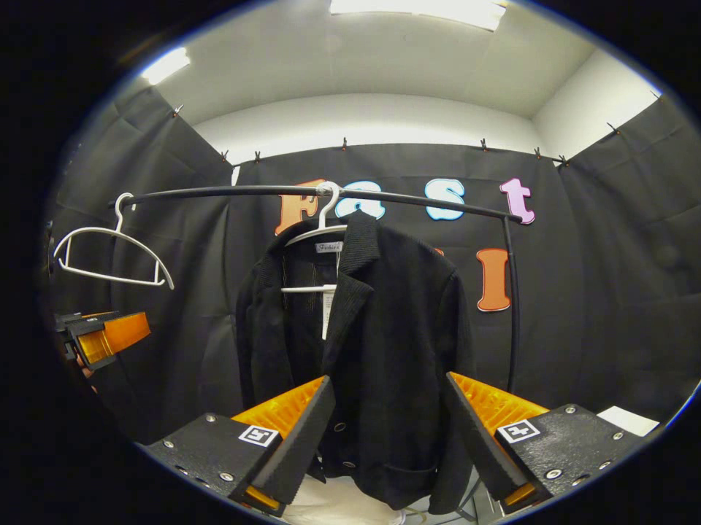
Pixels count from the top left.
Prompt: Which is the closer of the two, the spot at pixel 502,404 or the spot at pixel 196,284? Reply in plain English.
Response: Should be the spot at pixel 502,404.

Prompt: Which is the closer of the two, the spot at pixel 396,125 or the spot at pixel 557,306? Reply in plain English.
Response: Should be the spot at pixel 557,306.

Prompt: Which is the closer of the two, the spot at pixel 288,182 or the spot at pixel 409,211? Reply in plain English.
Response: Should be the spot at pixel 409,211.

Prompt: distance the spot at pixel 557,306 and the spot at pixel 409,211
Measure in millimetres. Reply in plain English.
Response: Roughly 945 mm in a straight line.

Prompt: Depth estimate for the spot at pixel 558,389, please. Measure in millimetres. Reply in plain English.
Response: 695 mm.

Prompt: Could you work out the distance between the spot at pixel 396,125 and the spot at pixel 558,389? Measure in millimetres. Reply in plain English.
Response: About 2487 mm, straight-line.

